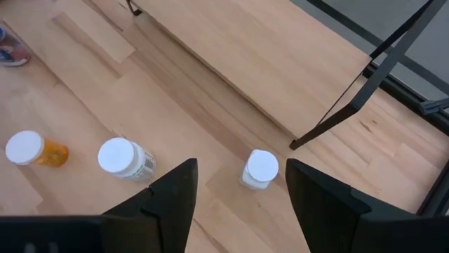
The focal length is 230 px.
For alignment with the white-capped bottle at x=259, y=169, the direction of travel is right.
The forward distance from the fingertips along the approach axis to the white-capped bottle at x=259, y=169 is 15.1 cm.
